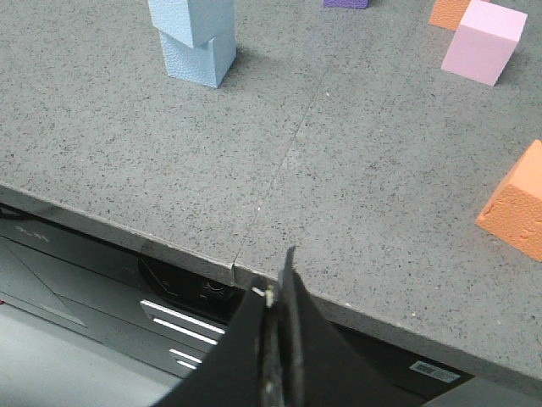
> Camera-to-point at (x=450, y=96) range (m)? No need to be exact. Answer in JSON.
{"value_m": 0.47}
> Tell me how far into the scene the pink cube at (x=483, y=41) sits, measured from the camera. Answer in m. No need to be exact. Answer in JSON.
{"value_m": 0.45}
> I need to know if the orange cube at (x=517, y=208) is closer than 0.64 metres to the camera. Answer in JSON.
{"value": true}
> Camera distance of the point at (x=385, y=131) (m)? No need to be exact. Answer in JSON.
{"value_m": 0.43}
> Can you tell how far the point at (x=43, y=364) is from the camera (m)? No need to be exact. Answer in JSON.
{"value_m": 1.02}
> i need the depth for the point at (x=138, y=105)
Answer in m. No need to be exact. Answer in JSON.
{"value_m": 0.44}
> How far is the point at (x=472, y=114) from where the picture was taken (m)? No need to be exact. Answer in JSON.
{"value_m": 0.45}
